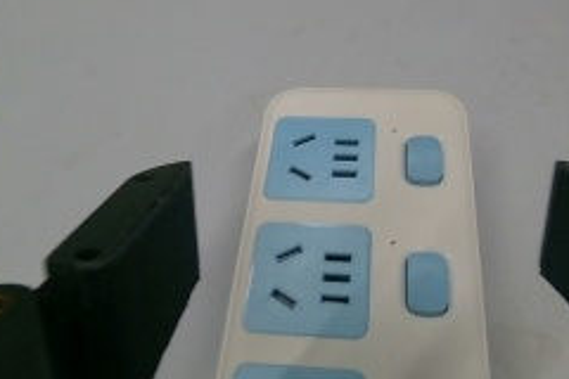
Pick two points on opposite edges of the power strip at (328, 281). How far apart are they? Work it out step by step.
Actual size ≈ 6.8 cm
Endpoints: (235, 281), (480, 281)
Apparent size = 480 - 235 = 245 px
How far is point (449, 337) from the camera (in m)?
0.135
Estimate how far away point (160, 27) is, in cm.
25.0
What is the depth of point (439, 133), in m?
0.169
